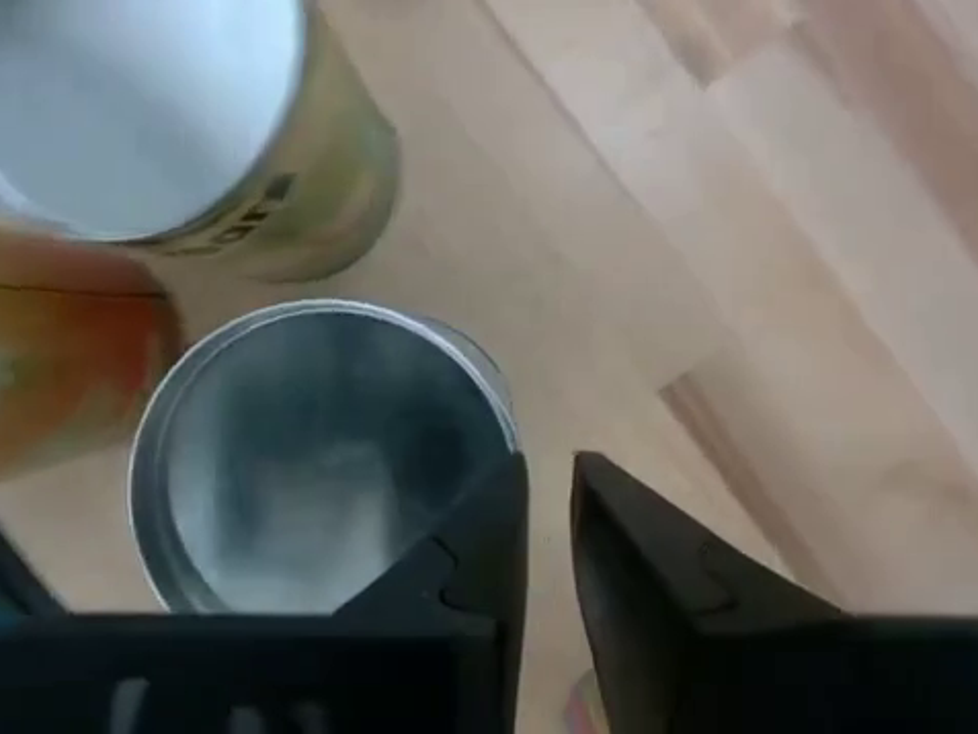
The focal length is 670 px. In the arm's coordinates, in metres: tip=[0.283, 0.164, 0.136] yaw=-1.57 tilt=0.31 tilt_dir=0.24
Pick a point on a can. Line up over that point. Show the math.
Can: at (163, 121)
Going straight down, the gripper lands at: (548, 408)
Offset right in the image ≈ -0.067 m
Offset up in the image ≈ 0.059 m
Image right, in the arm's axes = (cos(yaw), sin(yaw)) = (cos(-1.57), sin(-1.57)) = (0.001, -1.000)
Image up, in the arm's axes = (-sin(yaw), cos(yaw)) = (1.000, 0.001)
Move = offset right × image right + offset up × image up = -0.067 × (0.001, -1.000) + 0.059 × (1.000, 0.001) = (0.059, 0.067) m
New position = tip + move = (0.283, 0.164) + (0.059, 0.067) = (0.342, 0.231) m
Distance to move = √(0.059² + 0.067²) = 0.089 m
Lined up before the move (within 0.02 m)? 0.089 ≥ 0.02, so no
